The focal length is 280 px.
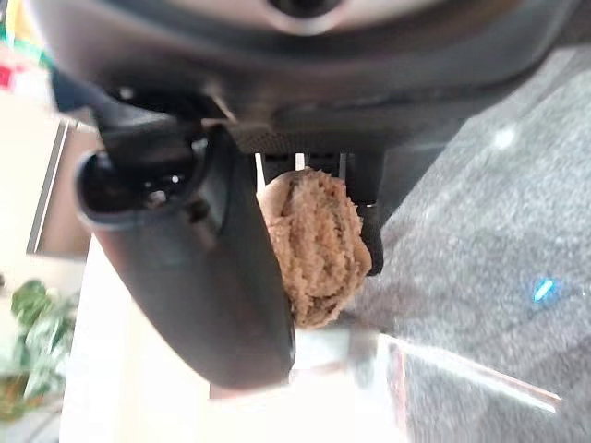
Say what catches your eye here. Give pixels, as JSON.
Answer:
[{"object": "cloth", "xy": [318, 240]}]

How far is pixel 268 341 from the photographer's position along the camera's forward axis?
8.1 centimetres

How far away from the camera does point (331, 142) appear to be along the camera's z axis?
77 millimetres

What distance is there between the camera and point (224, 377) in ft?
0.281

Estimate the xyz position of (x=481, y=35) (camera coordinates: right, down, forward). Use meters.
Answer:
(0.028, -0.029, 0.042)

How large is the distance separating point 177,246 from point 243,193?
1.8 centimetres

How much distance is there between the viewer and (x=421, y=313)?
0.465 m

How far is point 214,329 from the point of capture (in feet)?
0.235

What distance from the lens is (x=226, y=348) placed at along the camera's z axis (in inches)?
3.04

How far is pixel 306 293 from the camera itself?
0.083 meters

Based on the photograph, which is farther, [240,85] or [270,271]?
[270,271]

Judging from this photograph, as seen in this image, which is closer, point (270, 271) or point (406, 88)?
point (406, 88)

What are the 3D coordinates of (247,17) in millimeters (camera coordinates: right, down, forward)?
(-6, -30, 39)

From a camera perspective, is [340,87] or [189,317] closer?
[340,87]

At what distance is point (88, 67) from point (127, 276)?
3.9 cm

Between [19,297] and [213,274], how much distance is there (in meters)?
1.445

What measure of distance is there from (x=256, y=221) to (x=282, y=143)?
0.081ft

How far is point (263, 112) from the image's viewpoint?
53 millimetres
